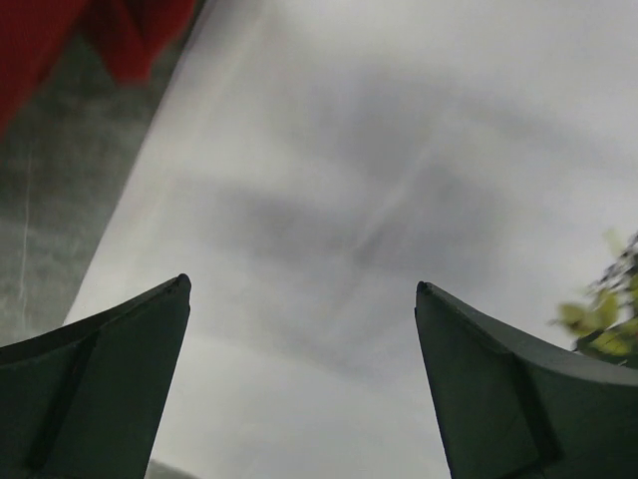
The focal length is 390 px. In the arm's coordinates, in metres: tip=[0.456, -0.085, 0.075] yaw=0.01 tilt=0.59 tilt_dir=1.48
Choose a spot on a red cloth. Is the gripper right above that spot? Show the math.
Red cloth: pixel (127, 30)
Spot straight below the gripper: (299, 242)
Error right in the picture ≈ -0.059 m
Error up in the picture ≈ 0.090 m
Picture right, in the arm's axes = (cos(yaw), sin(yaw)) = (cos(0.01), sin(0.01)) = (1.000, 0.010)
Picture up, in the arm's axes = (-sin(yaw), cos(yaw)) = (-0.010, 1.000)
Move = error right · picture right + error up · picture up = -0.059 · (1.000, 0.010) + 0.090 · (-0.010, 1.000) = (-0.060, 0.089) m
Target = tip + move = (0.456, -0.085) + (-0.060, 0.089) = (0.396, 0.004) m
Distance to move = √((-0.060)² + 0.089²) = 0.107 m
Lined up (within 0.02 m)? 0.107 ≥ 0.02, so no
